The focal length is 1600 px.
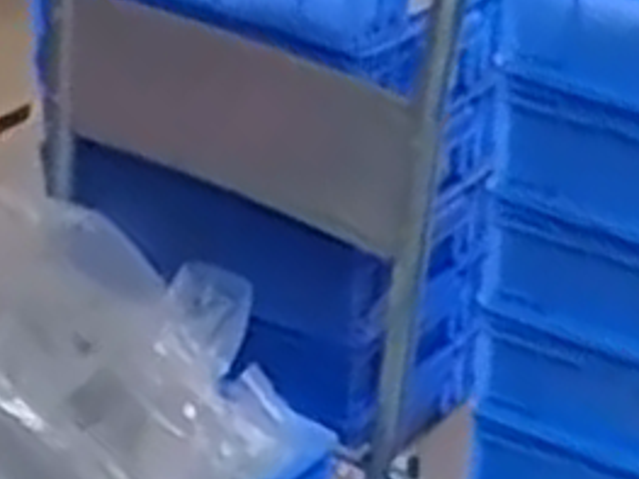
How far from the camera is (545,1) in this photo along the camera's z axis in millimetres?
1154

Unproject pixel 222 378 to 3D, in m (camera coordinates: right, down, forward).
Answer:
(-0.081, 0.117, 1.376)

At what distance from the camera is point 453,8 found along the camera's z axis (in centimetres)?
133.9

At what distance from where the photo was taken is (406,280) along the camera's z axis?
1347mm

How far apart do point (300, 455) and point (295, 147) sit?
262 millimetres

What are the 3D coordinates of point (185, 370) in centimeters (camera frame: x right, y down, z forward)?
(-10.6, 10.6, 131.9)

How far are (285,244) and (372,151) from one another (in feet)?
0.69

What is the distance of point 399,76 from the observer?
1.50 metres

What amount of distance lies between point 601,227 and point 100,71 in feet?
1.69

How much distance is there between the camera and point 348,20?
4.765 ft

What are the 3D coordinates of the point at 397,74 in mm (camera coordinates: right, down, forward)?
(73, -152, 1502)

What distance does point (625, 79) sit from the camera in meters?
1.13

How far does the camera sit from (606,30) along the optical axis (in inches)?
44.47

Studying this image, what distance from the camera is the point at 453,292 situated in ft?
5.75

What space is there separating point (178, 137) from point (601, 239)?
42.6cm

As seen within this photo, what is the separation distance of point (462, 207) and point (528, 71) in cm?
48.8

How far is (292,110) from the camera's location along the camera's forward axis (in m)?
1.39

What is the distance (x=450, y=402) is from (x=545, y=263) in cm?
59.4
